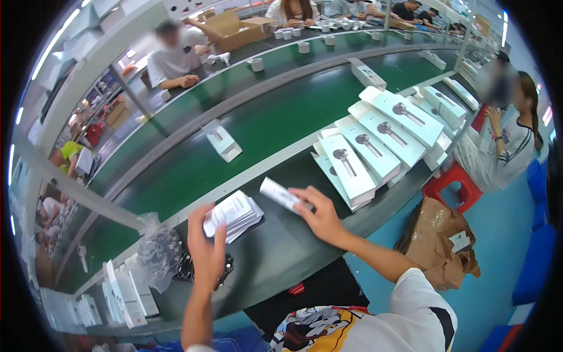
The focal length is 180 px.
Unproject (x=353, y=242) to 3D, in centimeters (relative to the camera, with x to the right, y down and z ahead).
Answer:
(13.3, 11.7, 32.1)

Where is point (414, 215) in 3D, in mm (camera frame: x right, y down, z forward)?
(840, 214, 946)

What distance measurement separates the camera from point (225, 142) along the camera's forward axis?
1.670ft

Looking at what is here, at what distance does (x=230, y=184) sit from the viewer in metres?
0.508

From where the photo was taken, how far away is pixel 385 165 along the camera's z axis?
345 mm

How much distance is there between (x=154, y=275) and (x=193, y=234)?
281mm

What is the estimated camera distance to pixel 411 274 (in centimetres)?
27.9

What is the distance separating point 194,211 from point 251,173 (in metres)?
0.267

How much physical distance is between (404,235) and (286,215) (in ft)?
2.972

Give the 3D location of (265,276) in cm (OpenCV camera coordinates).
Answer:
(-5.4, 24.9, 43.2)

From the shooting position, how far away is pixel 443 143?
36.2 centimetres

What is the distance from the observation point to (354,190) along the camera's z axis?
33.4 centimetres

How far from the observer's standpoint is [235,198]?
403 mm

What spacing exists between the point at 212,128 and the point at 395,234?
122.0 centimetres

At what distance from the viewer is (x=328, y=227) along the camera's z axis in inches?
12.84

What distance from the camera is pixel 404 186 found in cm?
45.0
